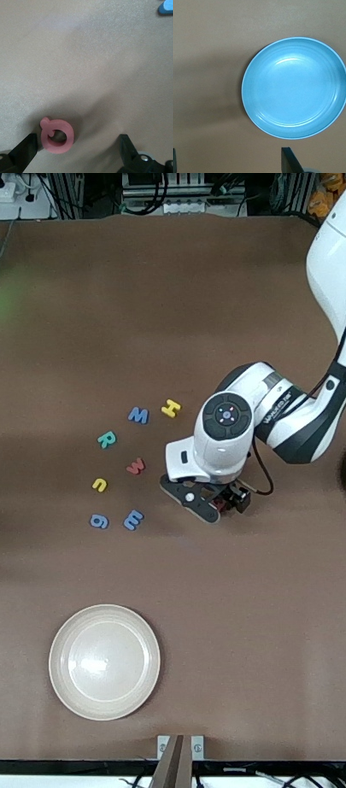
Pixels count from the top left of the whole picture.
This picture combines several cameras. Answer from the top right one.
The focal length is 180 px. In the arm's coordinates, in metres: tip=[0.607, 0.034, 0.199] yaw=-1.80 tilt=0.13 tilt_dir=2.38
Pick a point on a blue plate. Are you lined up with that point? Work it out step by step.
Blue plate: pixel (295, 87)
Going straight down, the gripper lands at: (241, 91)
Gap right in the image ≈ 0.107 m
Gap up in the image ≈ 0.009 m
Image right, in the arm's axes = (cos(yaw), sin(yaw)) = (cos(-1.80), sin(-1.80)) = (-0.227, -0.974)
Image up, in the arm's axes = (-sin(yaw), cos(yaw)) = (0.974, -0.227)
Move = gap right · image right + gap up · image up = 0.107 · (-0.227, -0.974) + 0.009 · (0.974, -0.227) = (-0.016, -0.106) m
Goal = tip + move = (0.607, 0.034) + (-0.016, -0.106) = (0.591, -0.072) m
Length of the move = √((-0.016)² + (-0.106)²) = 0.107 m
Lined up (within 0.02 m)? 0.107 ≥ 0.02, so no
